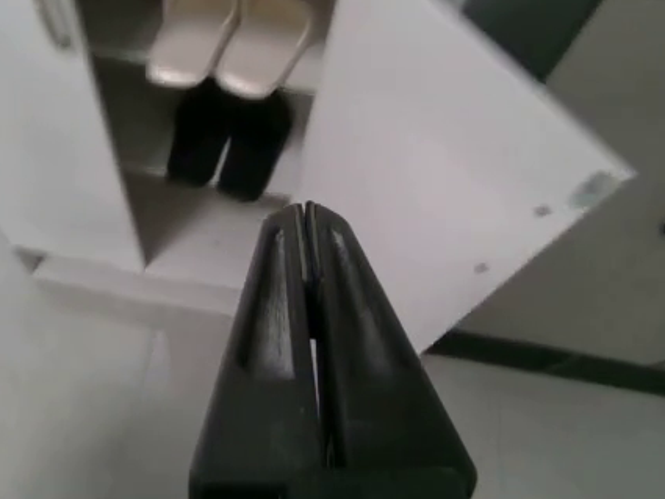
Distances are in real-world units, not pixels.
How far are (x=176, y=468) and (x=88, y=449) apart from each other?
0.18 meters

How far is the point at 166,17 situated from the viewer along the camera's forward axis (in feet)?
2.06

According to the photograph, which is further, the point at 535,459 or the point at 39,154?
the point at 535,459

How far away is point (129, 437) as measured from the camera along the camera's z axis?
990 mm

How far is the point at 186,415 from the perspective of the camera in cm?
101.8

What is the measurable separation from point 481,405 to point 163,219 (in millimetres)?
774

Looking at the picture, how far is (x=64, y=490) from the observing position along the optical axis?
0.94 m

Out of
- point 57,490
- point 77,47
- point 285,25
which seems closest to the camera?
point 77,47

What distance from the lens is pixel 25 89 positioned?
1.663 ft

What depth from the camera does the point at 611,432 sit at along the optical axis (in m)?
1.16

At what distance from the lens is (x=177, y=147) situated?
0.83 metres

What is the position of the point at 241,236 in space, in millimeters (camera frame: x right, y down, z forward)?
(-189, -26, 1037)

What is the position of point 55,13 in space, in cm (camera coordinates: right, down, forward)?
(-24.9, -21.3, 43.2)

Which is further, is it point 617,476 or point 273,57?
point 617,476

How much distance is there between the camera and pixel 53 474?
3.092ft

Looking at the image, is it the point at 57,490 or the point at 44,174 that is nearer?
the point at 44,174

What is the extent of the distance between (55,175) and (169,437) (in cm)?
60.5

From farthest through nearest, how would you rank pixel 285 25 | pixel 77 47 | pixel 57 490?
pixel 57 490, pixel 285 25, pixel 77 47

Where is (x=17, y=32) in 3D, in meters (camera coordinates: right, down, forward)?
(-0.296, -0.205, 0.449)

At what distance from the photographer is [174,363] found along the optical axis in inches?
41.38

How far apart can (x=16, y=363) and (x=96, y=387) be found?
17.8 cm

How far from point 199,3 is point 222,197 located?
46.9cm

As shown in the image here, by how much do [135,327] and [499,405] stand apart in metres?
0.80
